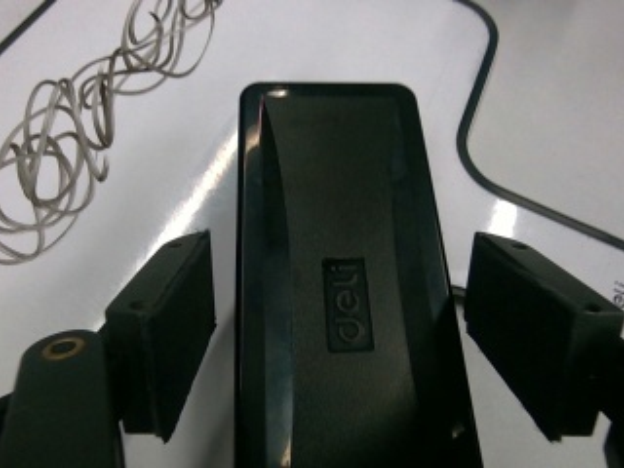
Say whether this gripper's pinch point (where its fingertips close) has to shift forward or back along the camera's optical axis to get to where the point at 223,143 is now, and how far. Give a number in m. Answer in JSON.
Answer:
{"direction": "forward", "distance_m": 0.027}

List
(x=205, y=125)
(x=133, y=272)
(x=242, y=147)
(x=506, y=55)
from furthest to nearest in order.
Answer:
1. (x=506, y=55)
2. (x=205, y=125)
3. (x=133, y=272)
4. (x=242, y=147)

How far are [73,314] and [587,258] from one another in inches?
6.13

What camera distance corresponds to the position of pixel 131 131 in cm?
13.9

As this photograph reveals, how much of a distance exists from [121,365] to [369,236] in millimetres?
53

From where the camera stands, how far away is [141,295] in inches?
2.53

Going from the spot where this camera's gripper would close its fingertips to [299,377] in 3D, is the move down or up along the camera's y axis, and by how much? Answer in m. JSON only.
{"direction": "down", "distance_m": 0.019}

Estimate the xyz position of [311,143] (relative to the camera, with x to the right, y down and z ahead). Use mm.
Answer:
(0, -21, 98)

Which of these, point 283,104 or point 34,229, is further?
point 34,229

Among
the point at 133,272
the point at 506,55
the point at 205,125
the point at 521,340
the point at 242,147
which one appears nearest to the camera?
the point at 521,340

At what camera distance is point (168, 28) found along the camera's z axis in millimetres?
156

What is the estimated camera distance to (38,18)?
6.03 inches

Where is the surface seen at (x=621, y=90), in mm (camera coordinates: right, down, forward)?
(122, -57, 169)

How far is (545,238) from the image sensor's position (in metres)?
0.136

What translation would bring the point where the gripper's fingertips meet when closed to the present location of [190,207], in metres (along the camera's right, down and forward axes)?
(-0.045, -0.016, 0.017)

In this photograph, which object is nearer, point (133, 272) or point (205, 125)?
point (133, 272)

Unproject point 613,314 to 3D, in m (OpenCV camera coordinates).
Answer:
(0.042, 0.011, 0.059)

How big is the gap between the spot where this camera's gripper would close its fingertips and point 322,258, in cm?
2.7

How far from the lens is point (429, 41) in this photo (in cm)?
16.6

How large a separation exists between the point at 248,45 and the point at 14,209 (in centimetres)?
9.7

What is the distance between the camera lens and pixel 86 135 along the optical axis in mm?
137

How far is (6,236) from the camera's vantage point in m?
0.122

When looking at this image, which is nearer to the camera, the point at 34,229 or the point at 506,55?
the point at 34,229

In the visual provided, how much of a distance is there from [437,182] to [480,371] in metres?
0.061

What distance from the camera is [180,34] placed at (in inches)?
6.14
